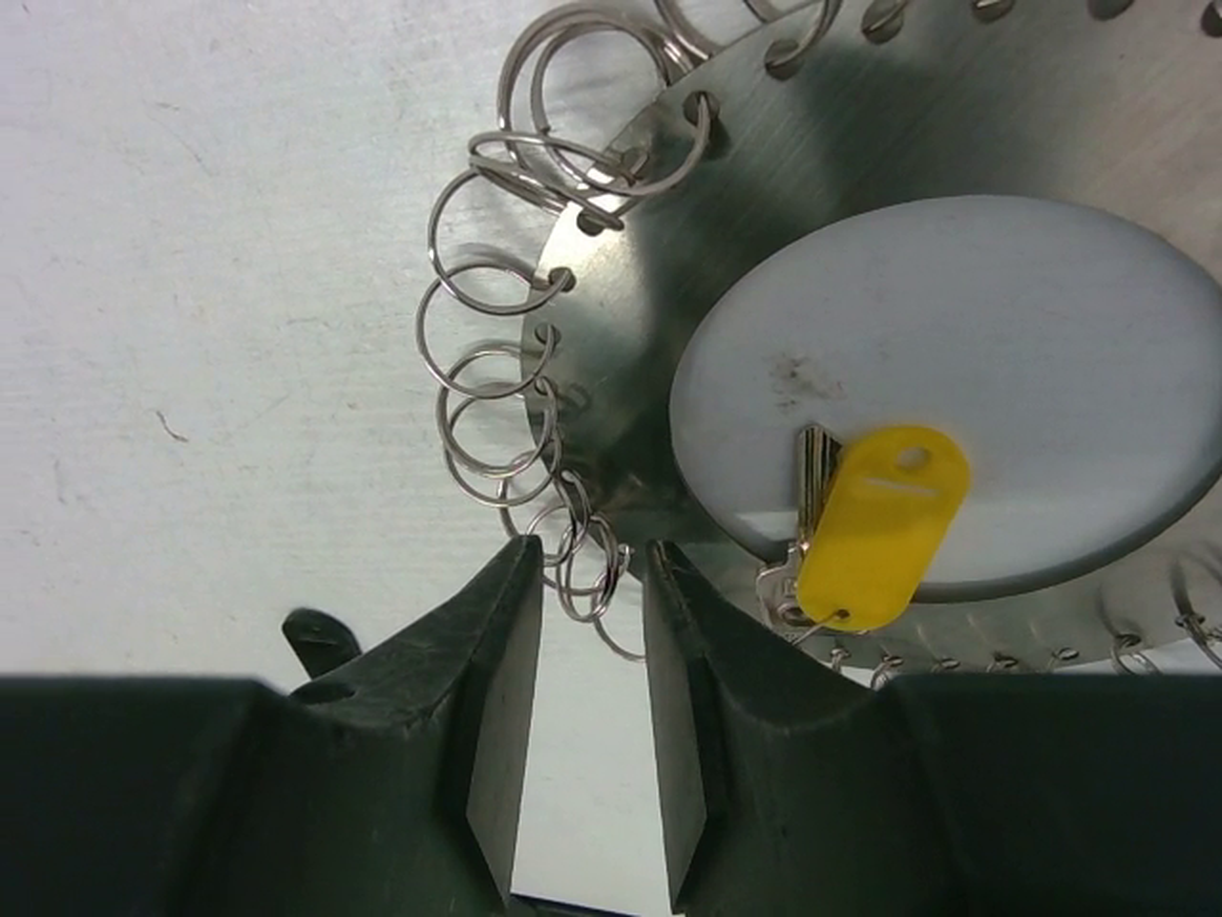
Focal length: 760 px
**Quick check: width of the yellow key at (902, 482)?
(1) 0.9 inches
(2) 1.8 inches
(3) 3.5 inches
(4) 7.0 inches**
1

